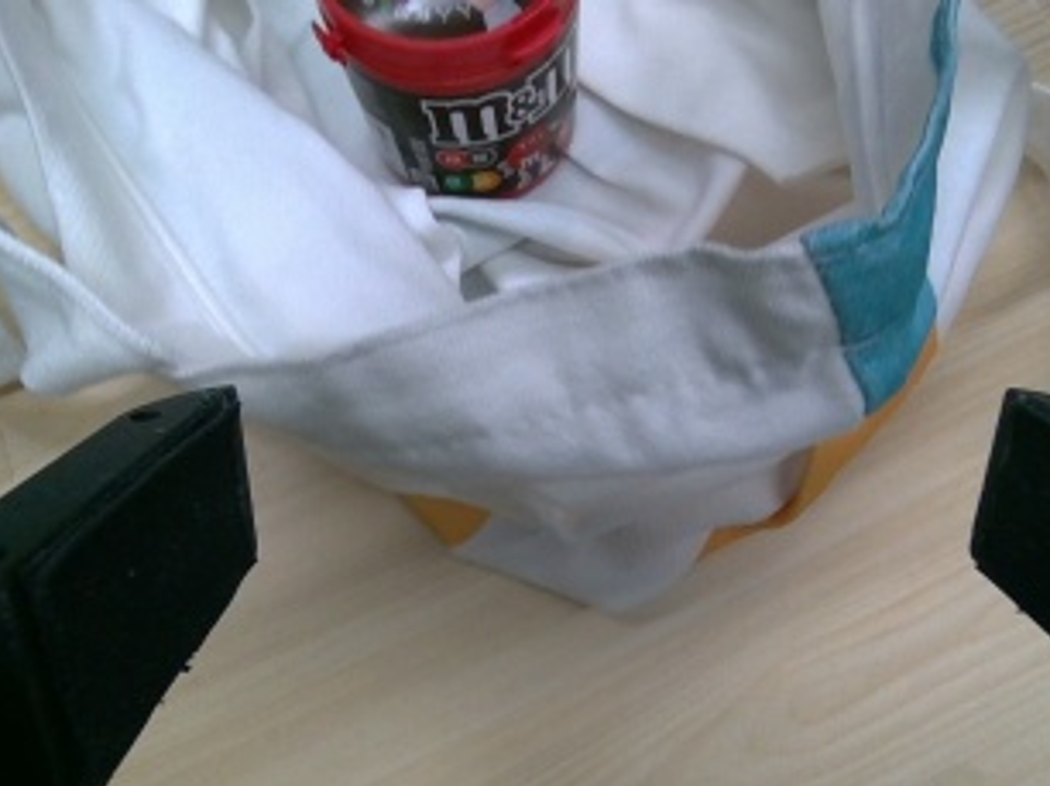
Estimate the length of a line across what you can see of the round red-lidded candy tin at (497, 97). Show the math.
Real span ≈ 5.7 cm
Edge pixels: (358, 97), (574, 97)
Apparent span = 574 − 358 = 216 px
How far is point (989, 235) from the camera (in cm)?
18.5
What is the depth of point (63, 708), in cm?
6.1
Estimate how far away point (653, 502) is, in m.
0.167
